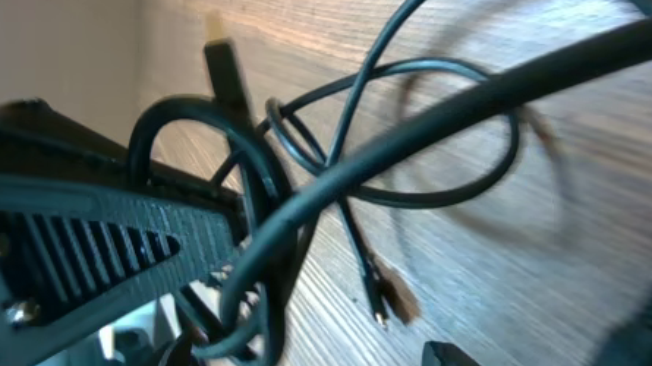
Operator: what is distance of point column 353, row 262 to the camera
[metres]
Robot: 0.267 m.
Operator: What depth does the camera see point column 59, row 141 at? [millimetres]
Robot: 128 mm.
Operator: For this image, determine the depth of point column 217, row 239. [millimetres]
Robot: 121 mm.
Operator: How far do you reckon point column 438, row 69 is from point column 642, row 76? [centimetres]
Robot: 8.1 cm.
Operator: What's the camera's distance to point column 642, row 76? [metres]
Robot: 0.140 m.
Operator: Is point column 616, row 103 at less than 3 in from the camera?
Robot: No.
